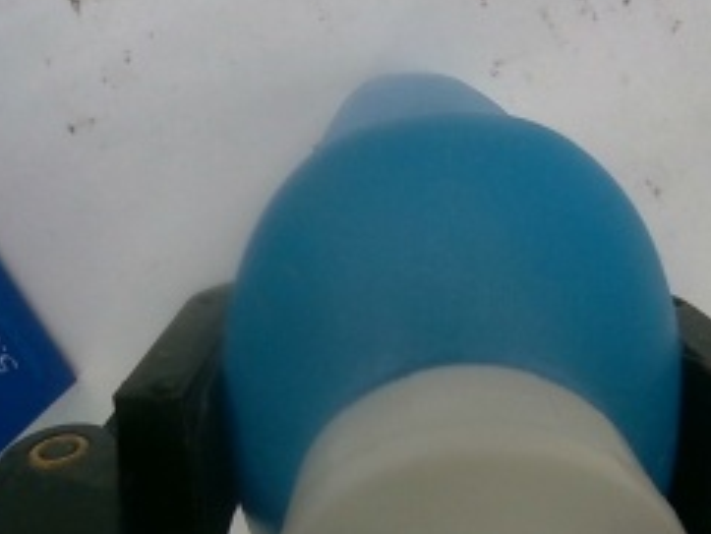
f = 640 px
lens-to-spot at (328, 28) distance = 0.200 m
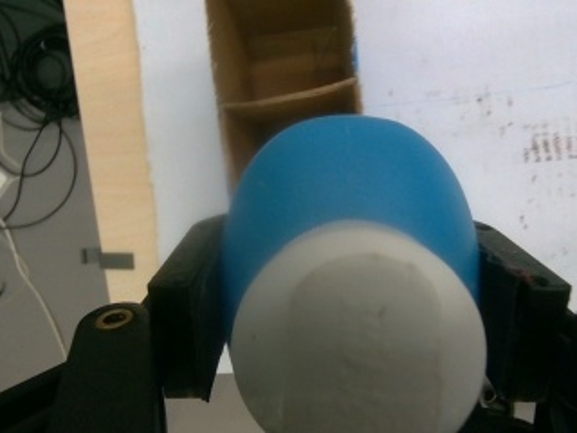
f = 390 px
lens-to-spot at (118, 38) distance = 0.451 m
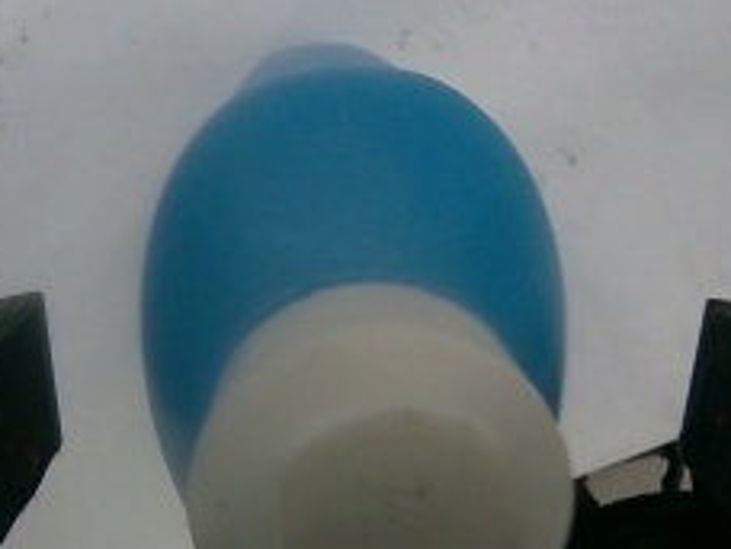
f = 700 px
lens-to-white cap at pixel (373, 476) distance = 0.050 m
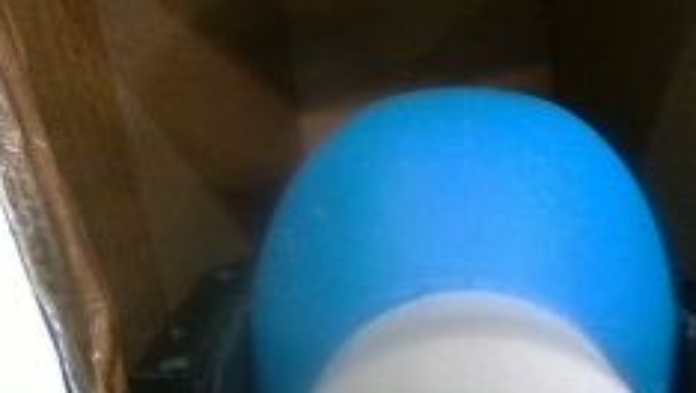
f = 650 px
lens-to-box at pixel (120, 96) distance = 0.100 m
